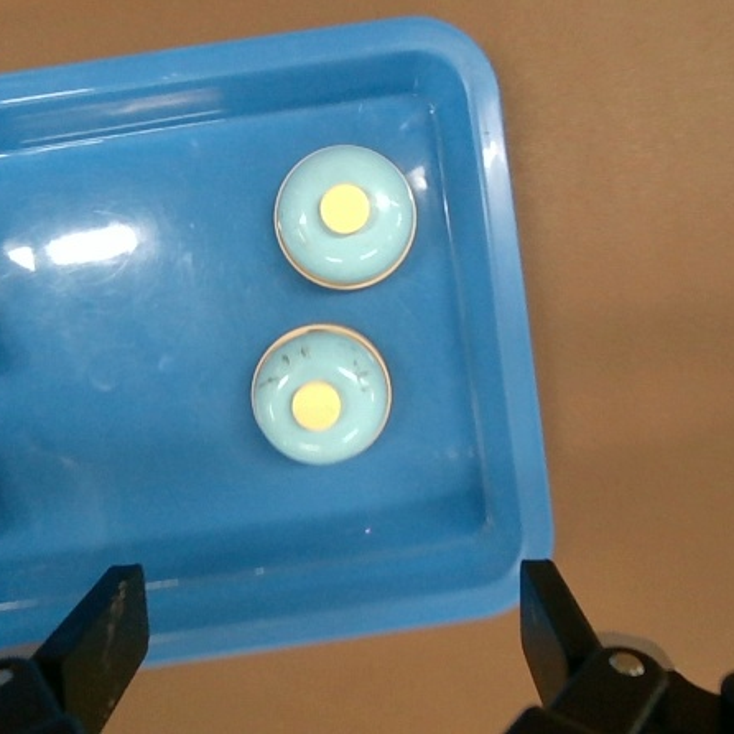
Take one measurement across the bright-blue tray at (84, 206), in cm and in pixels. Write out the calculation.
Physical size ≈ 26.1 cm
Edges: (128, 58), (207, 655)
Size in pixels = √((207 − 128)² + (655 − 58)²) = 602 px
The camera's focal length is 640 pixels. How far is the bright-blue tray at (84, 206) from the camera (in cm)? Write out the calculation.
Distance = focal length × physical size / size in pixels = 640 × 26.1 / 602 = 27.7 cm
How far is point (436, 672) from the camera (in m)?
0.320
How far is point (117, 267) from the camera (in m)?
0.299
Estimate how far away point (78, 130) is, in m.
0.287
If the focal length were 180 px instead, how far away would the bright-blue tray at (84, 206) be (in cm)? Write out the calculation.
Distance = focal length × physical size / size in pixels = 180 × 26.1 / 602 = 7.8 cm
